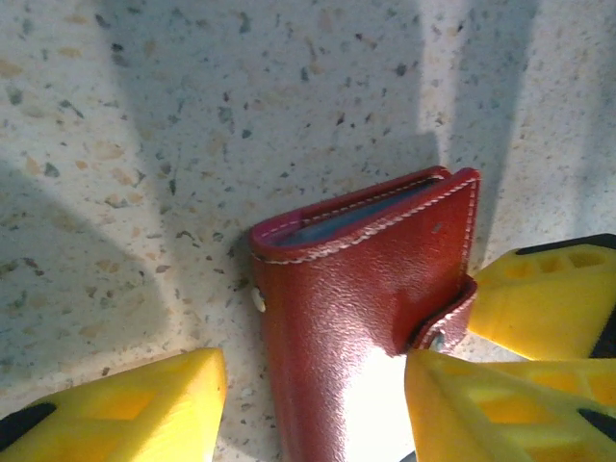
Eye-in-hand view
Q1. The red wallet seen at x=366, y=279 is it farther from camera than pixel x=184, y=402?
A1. Yes.

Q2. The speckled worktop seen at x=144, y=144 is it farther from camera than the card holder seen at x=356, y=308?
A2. No.

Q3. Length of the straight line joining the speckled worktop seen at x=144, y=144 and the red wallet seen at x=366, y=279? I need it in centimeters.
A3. Around 5.8 cm.

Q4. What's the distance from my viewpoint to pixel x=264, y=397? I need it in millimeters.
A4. Around 117 mm.

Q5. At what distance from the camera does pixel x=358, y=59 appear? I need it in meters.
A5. Around 0.091 m.

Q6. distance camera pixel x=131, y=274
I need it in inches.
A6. Around 3.1 in.

